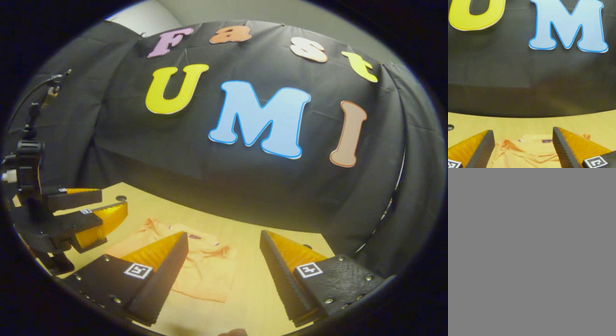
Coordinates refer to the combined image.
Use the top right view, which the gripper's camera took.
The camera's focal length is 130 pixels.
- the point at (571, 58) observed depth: 600 millimetres.
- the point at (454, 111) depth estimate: 603 millimetres.
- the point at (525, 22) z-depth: 552 millimetres.
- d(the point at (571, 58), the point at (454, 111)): 680 millimetres.
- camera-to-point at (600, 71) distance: 636 millimetres.
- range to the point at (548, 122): 607 millimetres.
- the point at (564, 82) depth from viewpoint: 627 millimetres.
